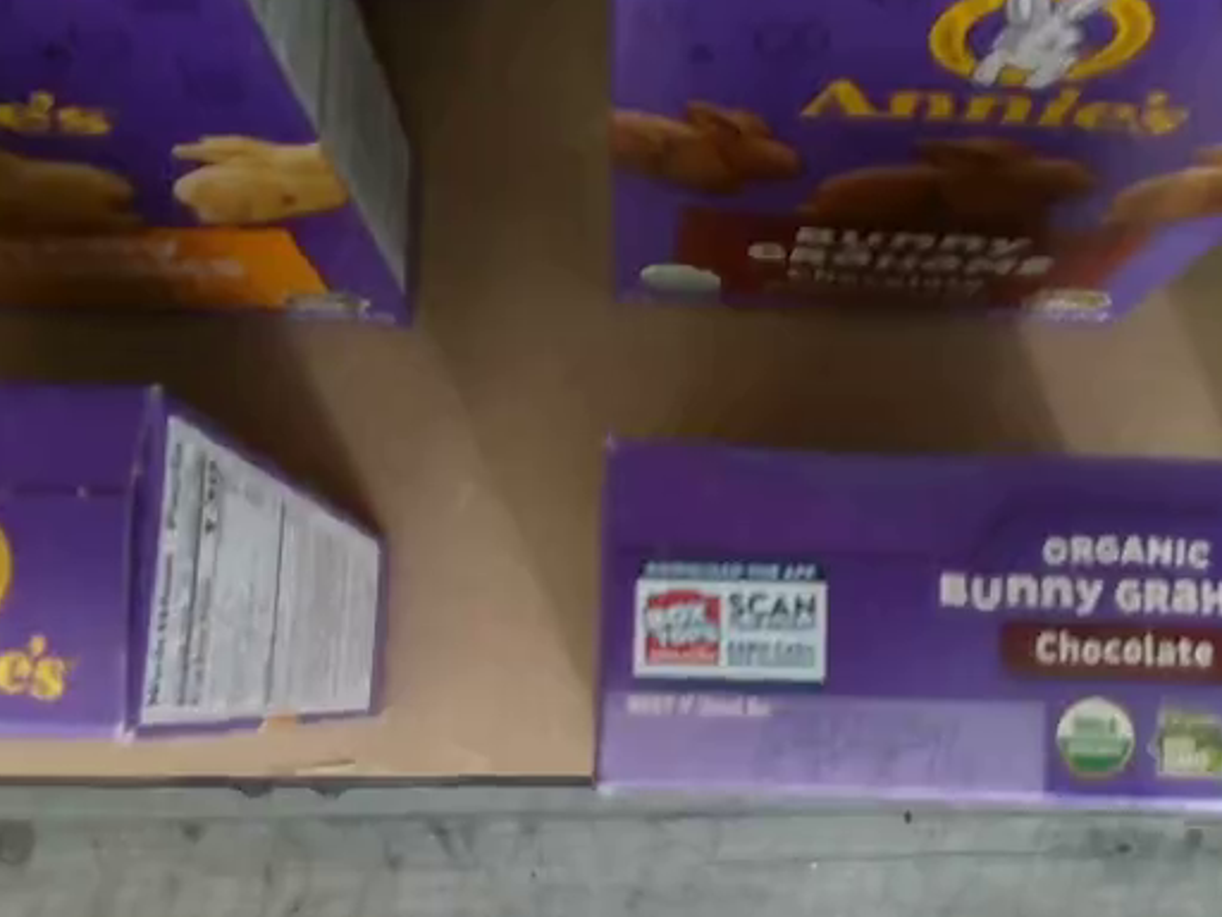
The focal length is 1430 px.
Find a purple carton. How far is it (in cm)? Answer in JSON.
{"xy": [958, 89], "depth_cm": 25.2}
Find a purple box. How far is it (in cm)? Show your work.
Position in the image: (77, 567)
Edge pixels: (111, 737), (116, 389)
Size in pixels = sqrt((116 - 111)^2 + (737 - 389)^2) = 348 px
Physical size ≈ 4.5 cm
Distance = focal length * physical size / size in pixels = 1430 * 4.5 / 348 = 18.5 cm
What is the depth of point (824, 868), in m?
0.444
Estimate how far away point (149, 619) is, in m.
0.190
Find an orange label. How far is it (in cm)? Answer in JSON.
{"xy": [211, 268], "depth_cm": 34.3}
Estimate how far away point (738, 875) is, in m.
0.443
